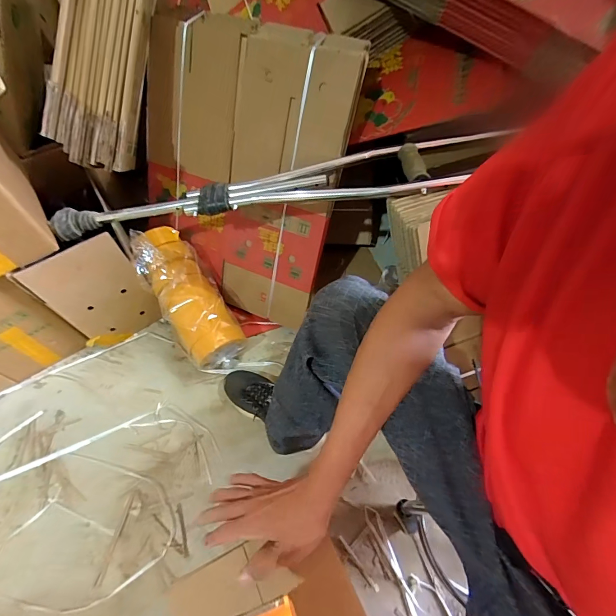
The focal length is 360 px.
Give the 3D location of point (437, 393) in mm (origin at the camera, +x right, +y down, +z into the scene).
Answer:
(165, 108, 458)

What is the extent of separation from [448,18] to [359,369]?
66.9 cm

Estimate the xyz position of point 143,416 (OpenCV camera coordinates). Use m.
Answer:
(-0.405, 0.265, 0.882)

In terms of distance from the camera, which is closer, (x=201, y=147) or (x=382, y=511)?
(x=382, y=511)

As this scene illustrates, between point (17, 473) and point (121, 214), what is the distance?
2.108ft

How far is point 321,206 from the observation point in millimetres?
785

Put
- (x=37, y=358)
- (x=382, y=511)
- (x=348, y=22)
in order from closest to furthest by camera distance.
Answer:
(x=382, y=511) < (x=348, y=22) < (x=37, y=358)

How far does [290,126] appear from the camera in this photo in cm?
80.1

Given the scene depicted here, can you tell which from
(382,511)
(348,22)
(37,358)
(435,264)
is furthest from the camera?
(37,358)

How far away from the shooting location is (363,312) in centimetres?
47.3

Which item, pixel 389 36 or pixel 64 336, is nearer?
pixel 389 36

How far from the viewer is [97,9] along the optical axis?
27.24 inches

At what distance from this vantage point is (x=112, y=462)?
0.83 m

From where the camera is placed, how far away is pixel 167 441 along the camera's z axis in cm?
84.8

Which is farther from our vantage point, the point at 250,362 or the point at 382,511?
the point at 250,362

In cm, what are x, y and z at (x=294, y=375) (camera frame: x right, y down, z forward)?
(-2.4, 11.6, 61.6)

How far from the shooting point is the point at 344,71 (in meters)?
0.68

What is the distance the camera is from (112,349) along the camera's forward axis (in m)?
0.99

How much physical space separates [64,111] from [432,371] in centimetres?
84.8

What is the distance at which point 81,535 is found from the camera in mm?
763

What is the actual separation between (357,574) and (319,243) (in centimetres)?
69.1

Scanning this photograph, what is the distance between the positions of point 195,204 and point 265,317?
1.247 feet

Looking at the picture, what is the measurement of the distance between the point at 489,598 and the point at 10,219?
0.92 m
